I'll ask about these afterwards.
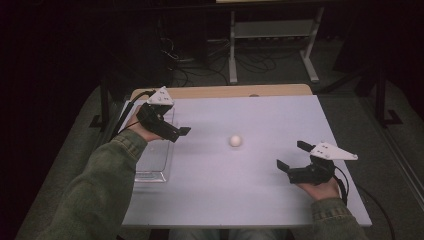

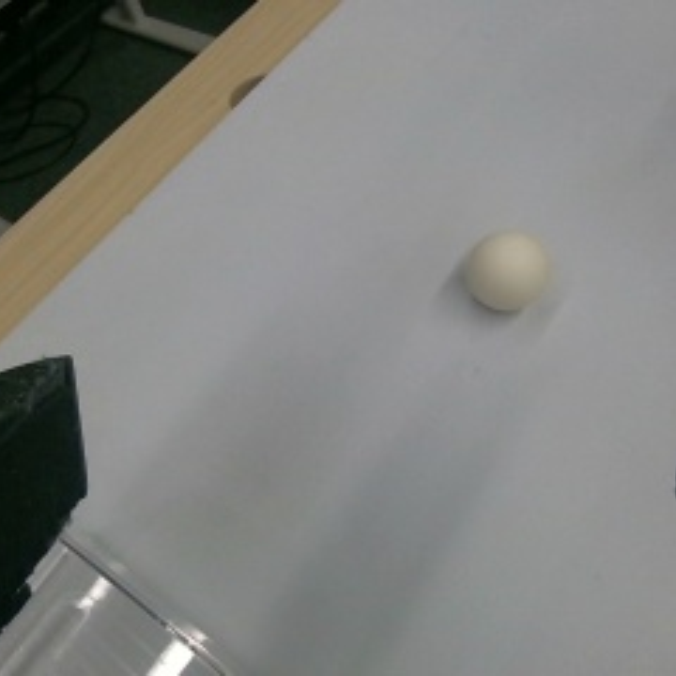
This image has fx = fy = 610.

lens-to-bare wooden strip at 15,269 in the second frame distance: 43 centimeters
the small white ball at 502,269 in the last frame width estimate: 4 centimeters
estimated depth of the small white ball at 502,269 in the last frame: 30 centimeters
